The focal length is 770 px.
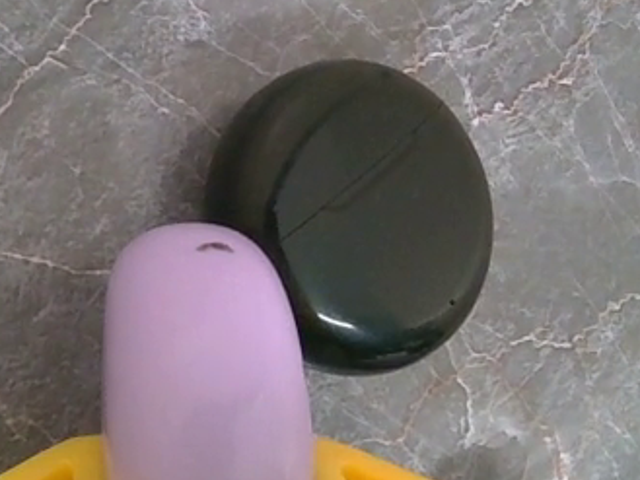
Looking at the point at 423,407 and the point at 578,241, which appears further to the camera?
the point at 578,241

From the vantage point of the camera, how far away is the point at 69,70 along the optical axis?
11.1 cm

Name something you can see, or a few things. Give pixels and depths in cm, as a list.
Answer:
- glossy black round plastic case (355,212): 11.4 cm
- small round lilac plastic case (205,356): 6.8 cm

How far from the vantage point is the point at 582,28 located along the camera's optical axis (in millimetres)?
179

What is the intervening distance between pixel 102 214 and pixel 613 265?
114 mm

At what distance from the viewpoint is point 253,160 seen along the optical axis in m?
0.108

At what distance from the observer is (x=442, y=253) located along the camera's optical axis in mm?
121

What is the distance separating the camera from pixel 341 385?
133 mm

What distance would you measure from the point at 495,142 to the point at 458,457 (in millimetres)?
61

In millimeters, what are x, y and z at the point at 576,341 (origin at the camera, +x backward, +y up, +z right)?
(-167, -20, 51)

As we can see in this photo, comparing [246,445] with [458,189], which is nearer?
[246,445]

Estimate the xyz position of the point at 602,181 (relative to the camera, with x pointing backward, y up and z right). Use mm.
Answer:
(-177, 13, 60)

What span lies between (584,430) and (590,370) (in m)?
0.012

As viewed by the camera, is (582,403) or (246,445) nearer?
(246,445)

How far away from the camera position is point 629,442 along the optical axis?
172 millimetres

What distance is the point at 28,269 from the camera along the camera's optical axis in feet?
0.344

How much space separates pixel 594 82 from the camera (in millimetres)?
179

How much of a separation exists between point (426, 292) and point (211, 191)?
3.6 centimetres
